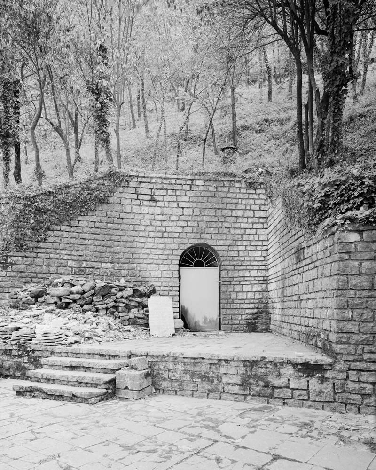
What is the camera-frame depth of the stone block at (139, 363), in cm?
565.2
